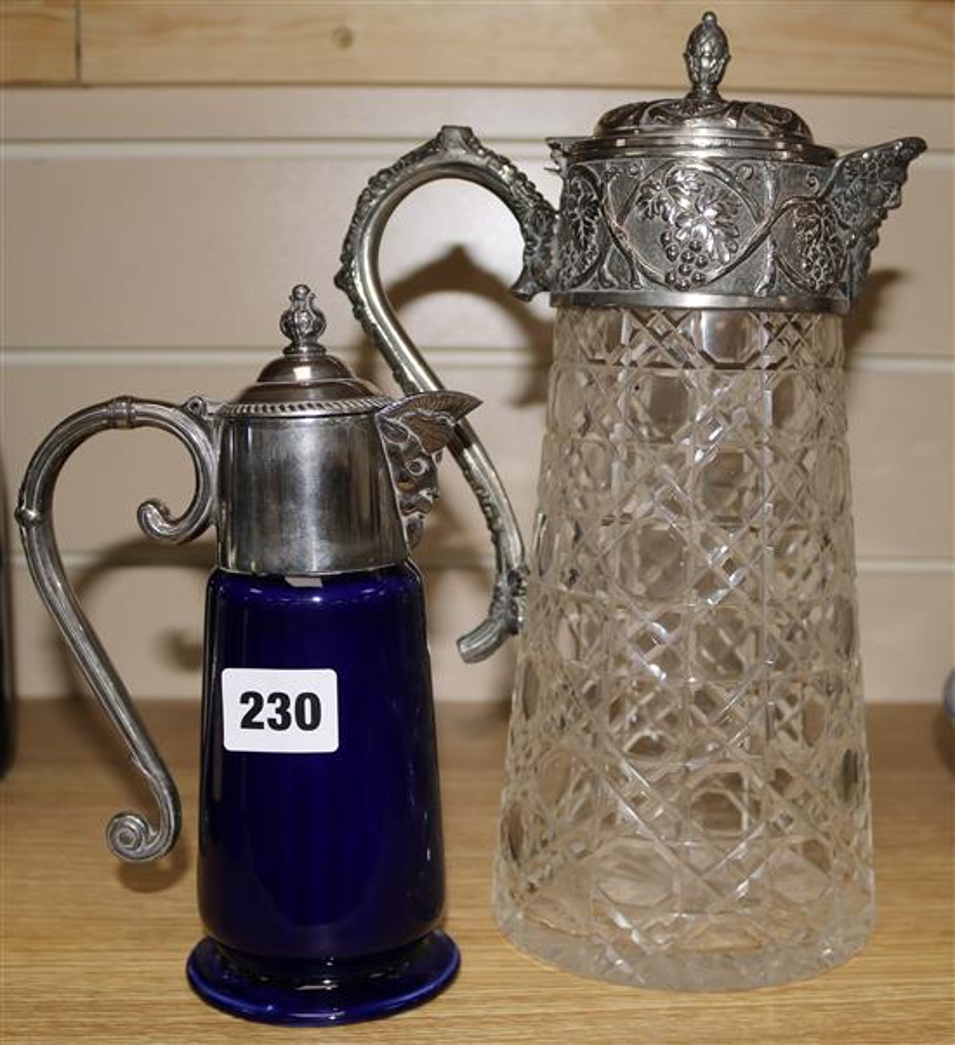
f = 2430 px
What is the longest dimension of the cut glass claret jug at <679, 542>?
A) 16.0 cm
B) 52.3 cm
C) 94.5 cm
D) 29.0 cm
D
Give the 3D distance separating the cobalt blue glass jug at <294, 683> and the cut glass claret jug at <679, 542>.
A) 15.8 cm
B) 28.7 cm
A
What does the scrolled silver handle at <414, 367> measure across?
A) 5.3 cm
B) 7.5 cm
C) 15.1 cm
D) 10.7 cm
A
open gripper how much for the silver plated lid at <719, 203>?
A) 20.1 cm
B) 9.6 cm
C) 2.2 cm
D) 4.6 cm
B
What is the real-world size of the blue glass foot at <325, 986> at its longest?
A) 7.5 cm
B) 10.6 cm
A
camera to the cobalt blue glass jug at <294, 683> distance pls
A) 67.0 cm
B) 129.8 cm
A
The cobalt blue glass jug at <294, 683> length?
A) 5.9 cm
B) 3.1 cm
C) 20.4 cm
D) 10.9 cm
C
